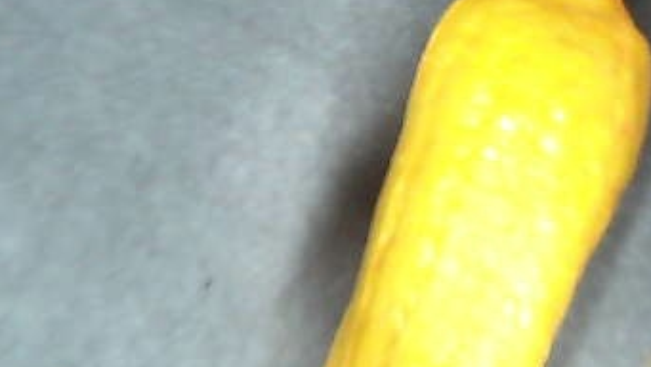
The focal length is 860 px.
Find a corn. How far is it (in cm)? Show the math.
Location: (474, 293)
Opposite edges: (356, 288), (548, 351)
Apparent size = sqrt((548 - 356)^2 + (351 - 288)^2) = 202 px
Real size ≈ 3.4 cm
Depth = focal length * real size / apparent size = 860 * 3.4 / 202 = 14.5 cm
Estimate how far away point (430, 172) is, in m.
0.139
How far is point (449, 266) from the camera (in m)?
0.135
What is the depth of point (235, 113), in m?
0.178
